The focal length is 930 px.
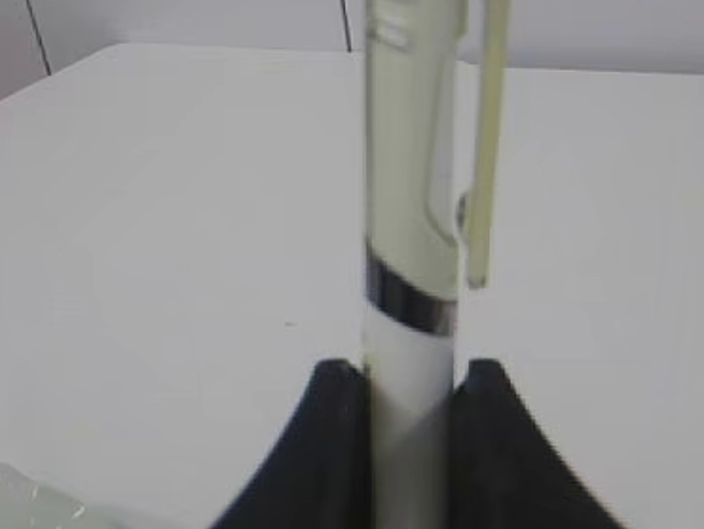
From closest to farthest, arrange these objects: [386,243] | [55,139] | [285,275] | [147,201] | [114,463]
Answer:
[386,243] < [114,463] < [285,275] < [147,201] < [55,139]

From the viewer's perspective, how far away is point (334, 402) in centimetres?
10.5

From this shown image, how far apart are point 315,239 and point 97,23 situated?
0.599 m

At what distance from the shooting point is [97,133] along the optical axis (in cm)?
82.4

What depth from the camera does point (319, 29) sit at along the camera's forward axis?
36.63 inches

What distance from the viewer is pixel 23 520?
368mm

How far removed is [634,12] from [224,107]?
370 mm

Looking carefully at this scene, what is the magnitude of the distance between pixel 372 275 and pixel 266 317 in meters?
0.429

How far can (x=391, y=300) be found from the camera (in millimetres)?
113

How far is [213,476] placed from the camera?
438 mm

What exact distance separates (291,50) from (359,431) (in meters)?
0.890

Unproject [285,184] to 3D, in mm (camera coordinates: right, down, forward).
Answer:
(-49, -59, 686)

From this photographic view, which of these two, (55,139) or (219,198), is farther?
(55,139)

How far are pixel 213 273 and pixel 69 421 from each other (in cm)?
13.7

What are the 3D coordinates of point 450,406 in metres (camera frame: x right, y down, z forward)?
(0.011, 0.016, 0.106)

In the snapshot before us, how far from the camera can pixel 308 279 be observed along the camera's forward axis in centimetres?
56.9

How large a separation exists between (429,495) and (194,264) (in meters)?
0.499

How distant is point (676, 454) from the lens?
0.402 m

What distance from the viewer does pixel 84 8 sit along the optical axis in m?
1.074

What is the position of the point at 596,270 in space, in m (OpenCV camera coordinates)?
(0.141, 0.003, 0.530)

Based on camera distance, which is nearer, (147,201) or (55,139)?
(147,201)

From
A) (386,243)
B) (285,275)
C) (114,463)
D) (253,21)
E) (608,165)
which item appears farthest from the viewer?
(253,21)
